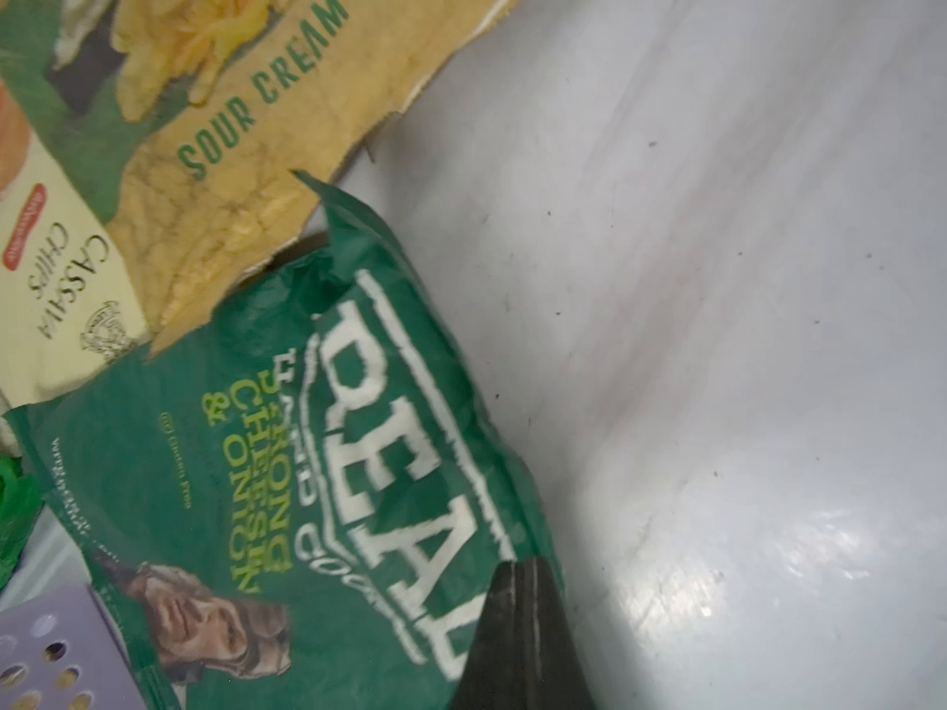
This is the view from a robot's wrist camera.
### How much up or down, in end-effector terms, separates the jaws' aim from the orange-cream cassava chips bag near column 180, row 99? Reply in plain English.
Roughly 100 millimeters up.

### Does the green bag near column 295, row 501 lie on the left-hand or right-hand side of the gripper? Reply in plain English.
Left.

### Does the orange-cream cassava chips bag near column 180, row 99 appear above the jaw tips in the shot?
Yes.

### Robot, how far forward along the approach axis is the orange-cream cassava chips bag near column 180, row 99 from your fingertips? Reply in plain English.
About 96 millimeters, forward only.

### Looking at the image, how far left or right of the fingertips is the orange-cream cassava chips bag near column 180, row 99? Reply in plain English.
Looks like 119 millimeters to the left.

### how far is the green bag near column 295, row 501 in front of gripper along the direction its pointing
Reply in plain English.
Still 38 millimeters.

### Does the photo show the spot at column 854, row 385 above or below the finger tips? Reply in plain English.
In the photo, the spot at column 854, row 385 is above the finger tips.

